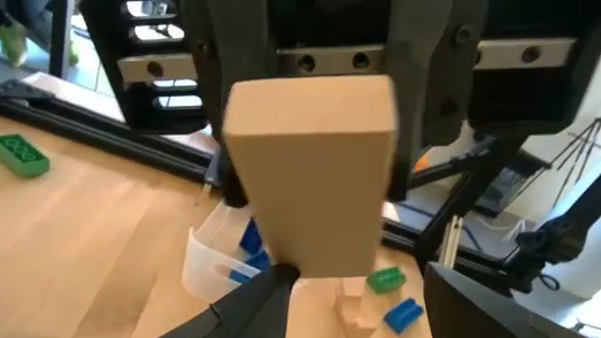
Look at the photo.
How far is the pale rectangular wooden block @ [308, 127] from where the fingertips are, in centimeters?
4.9
